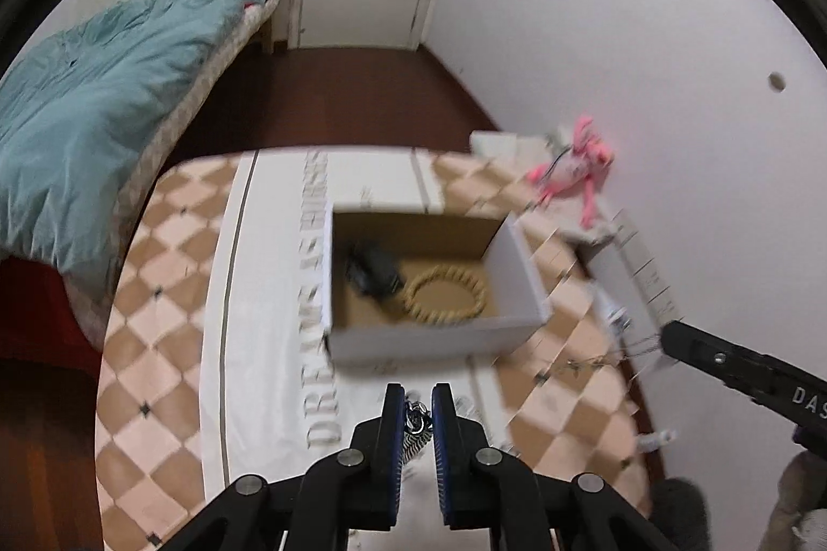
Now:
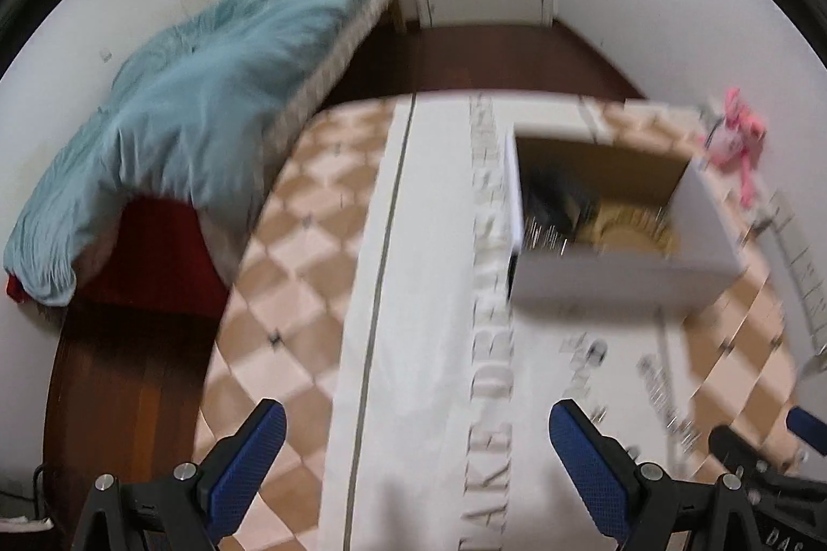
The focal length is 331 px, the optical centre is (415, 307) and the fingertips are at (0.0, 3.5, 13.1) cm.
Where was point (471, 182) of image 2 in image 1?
[299, 248]
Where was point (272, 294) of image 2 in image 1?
[135, 365]
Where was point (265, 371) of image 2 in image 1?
[142, 437]
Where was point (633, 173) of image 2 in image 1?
[446, 235]
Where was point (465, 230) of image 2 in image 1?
[292, 298]
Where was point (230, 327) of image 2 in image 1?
[105, 397]
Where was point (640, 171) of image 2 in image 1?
[455, 233]
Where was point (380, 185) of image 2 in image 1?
[219, 252]
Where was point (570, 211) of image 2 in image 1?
[379, 284]
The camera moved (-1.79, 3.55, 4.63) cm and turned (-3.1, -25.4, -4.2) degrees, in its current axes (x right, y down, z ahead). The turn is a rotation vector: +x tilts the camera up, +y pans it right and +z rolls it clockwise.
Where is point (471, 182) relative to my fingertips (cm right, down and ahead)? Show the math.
Match in image 1: (299, 248)
Lens distortion: too large to triangulate
Depth ≈ 29.3 cm
Right of the camera ≈ 5.2 cm
Down from the camera ≈ -11.7 cm
From the fingertips = (right, down, depth) - fingertips = (5.2, -11.7, 29.3) - (0.0, 3.5, 13.1) = (5.2, -15.2, 16.2) cm
If I closed now, would that point be between the fingertips? no
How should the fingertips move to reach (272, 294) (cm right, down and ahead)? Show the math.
Match in image 1: (135, 365)
Lens distortion: too large to triangulate
Depth ≈ 27.0 cm
Right of the camera ≈ -12.5 cm
Down from the camera ≈ -1.1 cm
From the fingertips = (right, down, depth) - fingertips = (-12.5, -1.1, 27.0) - (0.0, 3.5, 13.1) = (-12.5, -4.6, 13.9) cm
If I closed now, would that point be between the fingertips? no
